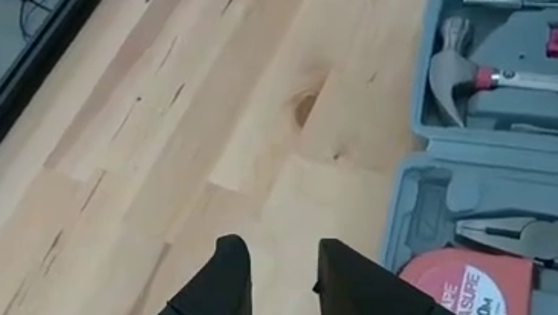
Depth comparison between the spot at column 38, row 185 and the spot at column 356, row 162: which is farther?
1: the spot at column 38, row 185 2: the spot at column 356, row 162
1
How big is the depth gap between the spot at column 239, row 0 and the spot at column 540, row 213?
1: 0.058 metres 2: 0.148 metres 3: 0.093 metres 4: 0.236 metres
2
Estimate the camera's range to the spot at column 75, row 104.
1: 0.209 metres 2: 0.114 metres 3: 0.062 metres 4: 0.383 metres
4
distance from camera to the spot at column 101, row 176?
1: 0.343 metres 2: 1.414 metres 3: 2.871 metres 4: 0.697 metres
1
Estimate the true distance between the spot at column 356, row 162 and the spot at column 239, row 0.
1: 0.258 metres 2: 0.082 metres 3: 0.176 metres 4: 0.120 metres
3
